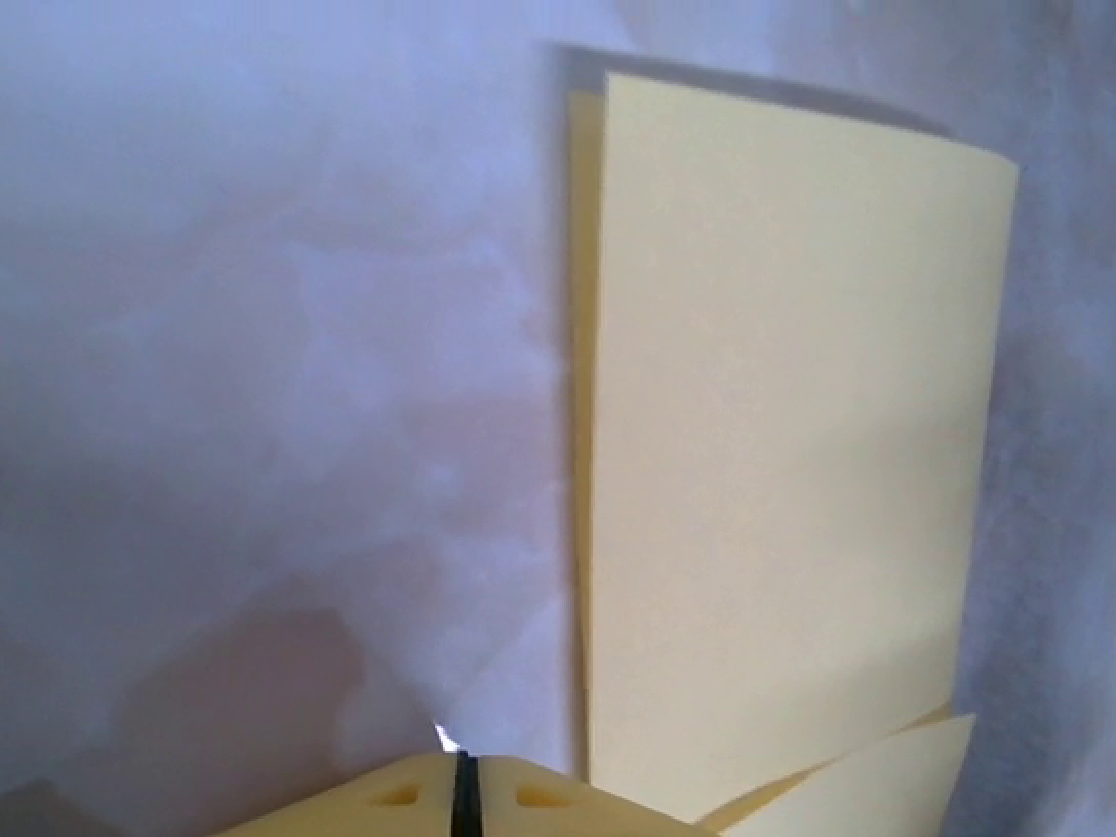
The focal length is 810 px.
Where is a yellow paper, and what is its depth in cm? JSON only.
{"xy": [801, 265], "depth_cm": 12.5}
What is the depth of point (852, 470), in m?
0.139
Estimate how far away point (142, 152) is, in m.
0.070
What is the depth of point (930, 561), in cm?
15.9
